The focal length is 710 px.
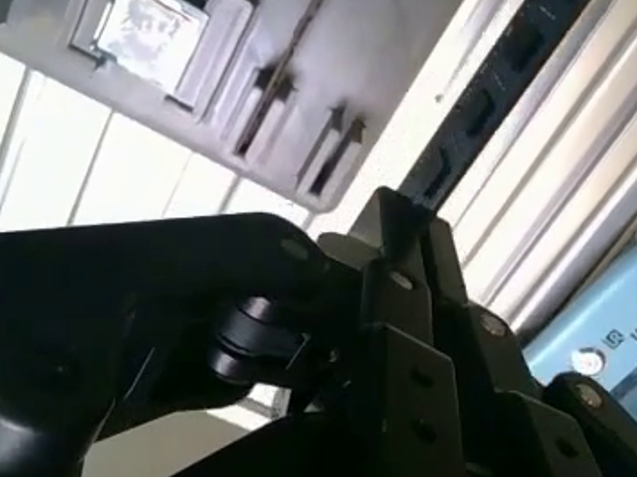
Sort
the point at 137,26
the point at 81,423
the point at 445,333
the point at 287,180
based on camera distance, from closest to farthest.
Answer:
the point at 81,423 < the point at 445,333 < the point at 137,26 < the point at 287,180

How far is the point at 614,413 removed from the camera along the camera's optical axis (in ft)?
0.35

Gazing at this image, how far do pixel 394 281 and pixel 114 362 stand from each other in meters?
0.05

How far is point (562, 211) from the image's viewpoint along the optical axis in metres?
0.34

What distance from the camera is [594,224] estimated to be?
0.34 meters

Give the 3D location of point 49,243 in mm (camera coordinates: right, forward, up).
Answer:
(-33, 92, -1)

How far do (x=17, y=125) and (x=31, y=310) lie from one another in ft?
0.94

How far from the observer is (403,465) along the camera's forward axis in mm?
73

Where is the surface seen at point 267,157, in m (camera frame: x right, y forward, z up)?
(-0.023, 0.327, 0.036)

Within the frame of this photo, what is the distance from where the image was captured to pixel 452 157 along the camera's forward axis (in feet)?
0.49

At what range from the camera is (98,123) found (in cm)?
33.6

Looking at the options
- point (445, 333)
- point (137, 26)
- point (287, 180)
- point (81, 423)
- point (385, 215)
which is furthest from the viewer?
point (287, 180)

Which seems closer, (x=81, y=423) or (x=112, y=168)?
(x=81, y=423)

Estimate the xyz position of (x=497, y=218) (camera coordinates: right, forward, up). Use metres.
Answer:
(0.087, 0.342, 0.010)

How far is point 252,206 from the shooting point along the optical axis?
1.147 feet

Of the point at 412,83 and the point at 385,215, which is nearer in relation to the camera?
the point at 385,215

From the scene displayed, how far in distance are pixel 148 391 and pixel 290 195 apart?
9.45 inches

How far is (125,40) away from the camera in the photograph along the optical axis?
29.8 cm

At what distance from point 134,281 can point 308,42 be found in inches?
9.05

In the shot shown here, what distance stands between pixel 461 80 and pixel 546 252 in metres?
0.10

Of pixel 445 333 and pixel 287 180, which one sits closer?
pixel 445 333

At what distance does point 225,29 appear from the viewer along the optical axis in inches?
11.67

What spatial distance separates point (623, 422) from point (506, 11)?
23.3 centimetres
